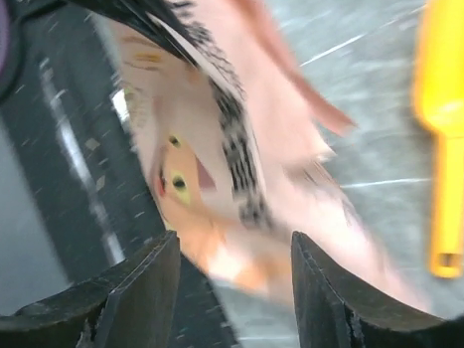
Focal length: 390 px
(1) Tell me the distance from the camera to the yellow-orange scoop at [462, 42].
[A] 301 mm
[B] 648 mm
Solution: [A] 301 mm
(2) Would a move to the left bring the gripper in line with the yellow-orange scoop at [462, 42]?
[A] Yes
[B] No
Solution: [B] No
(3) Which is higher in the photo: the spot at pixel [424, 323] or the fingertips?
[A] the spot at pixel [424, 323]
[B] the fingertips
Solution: [B] the fingertips
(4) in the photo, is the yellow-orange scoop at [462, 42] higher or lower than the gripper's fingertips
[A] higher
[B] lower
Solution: [A] higher
